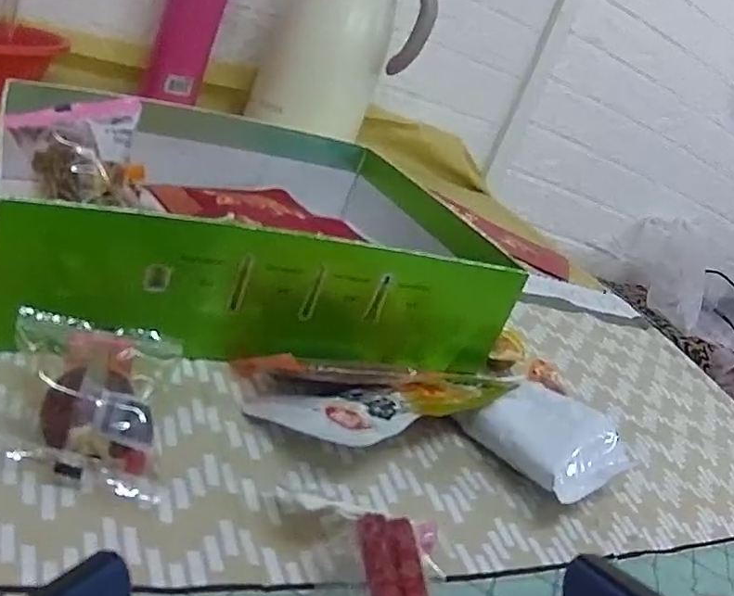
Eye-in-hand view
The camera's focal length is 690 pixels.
Looking at this photo, would you say the point at (343, 244) is nearer to the camera than the point at (393, 151)? -> yes
Pick the farther one: the point at (215, 152) or the point at (558, 258). -> The point at (558, 258), I'd say.
how far the point at (215, 152) from the point at (343, 244) -> I'd say 20.8 cm.
What distance separates the point at (617, 107) from the camera? -> It's roughly 101.8 cm from the lens.
Order the point at (291, 365) and the point at (435, 160) by distance to the camera: which is closest? -> The point at (291, 365), I think.
Estimate the real-world distance between the point at (617, 107) and the point at (558, 258). -> Close to 42.0 cm.
What is the distance between the point at (393, 151) and the point at (291, 365), measured point to point? -> I get 63.4 cm.
